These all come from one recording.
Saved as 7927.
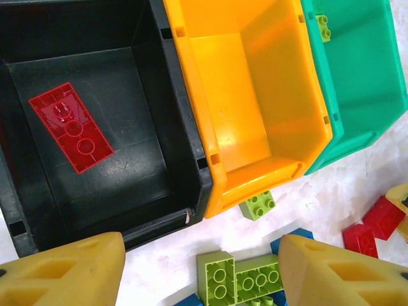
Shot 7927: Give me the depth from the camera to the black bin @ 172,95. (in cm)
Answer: 17.1cm
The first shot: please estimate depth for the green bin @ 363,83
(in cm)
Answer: 29.0cm
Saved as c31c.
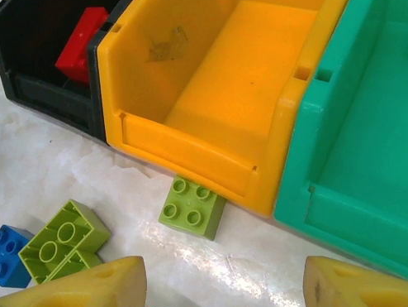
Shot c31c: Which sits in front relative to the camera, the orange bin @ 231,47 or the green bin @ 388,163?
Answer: the green bin
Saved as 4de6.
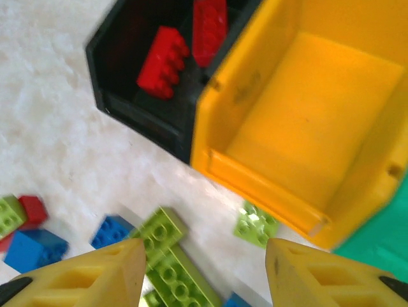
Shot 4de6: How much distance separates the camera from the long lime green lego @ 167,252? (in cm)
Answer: 21.4cm
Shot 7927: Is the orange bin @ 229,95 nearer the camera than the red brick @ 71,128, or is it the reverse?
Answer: the red brick
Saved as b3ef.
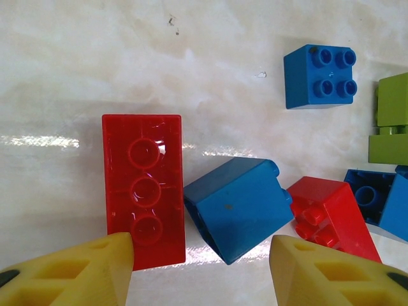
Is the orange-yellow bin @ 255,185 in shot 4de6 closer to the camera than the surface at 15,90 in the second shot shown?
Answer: yep
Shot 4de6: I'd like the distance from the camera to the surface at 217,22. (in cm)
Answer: 24.5cm
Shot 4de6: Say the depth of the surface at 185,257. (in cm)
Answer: 22.1cm
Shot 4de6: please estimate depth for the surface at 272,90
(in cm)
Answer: 23.7cm
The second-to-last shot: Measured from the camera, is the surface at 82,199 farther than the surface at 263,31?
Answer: yep
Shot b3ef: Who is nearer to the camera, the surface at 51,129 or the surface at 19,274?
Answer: the surface at 19,274
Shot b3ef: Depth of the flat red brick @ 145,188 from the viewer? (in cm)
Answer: 10.4cm
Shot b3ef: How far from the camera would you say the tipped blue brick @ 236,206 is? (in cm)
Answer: 10.7cm
